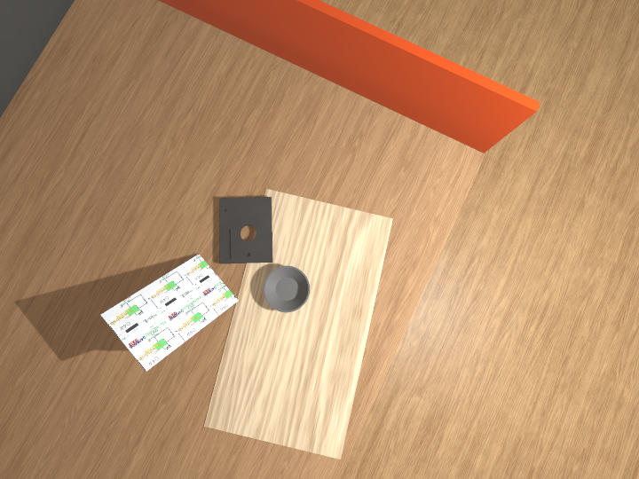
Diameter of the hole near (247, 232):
0.04m
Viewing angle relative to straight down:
7 deg
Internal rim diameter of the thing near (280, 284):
0.09m
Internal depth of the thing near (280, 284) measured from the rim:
0.02m
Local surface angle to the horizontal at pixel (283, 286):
0 deg
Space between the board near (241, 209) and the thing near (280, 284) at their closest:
0.02m
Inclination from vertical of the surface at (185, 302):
57 deg
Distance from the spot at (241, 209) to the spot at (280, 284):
0.19m
